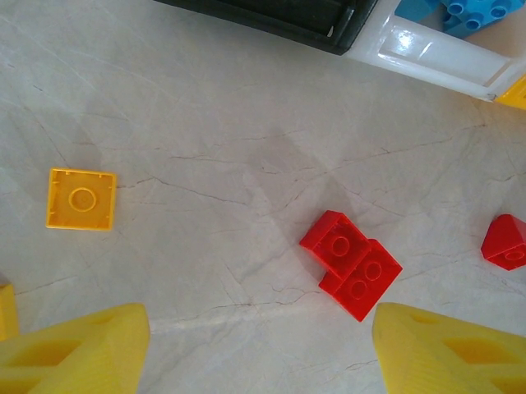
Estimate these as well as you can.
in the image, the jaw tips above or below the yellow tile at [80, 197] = below
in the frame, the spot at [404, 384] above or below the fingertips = below
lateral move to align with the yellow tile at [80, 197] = 95 mm left
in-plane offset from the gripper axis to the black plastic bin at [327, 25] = 38 mm right / 81 mm up
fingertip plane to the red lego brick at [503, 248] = 142 mm
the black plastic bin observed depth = 178 mm
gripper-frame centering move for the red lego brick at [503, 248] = 194 mm right / 75 mm down
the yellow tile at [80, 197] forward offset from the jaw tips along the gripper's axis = 86 mm
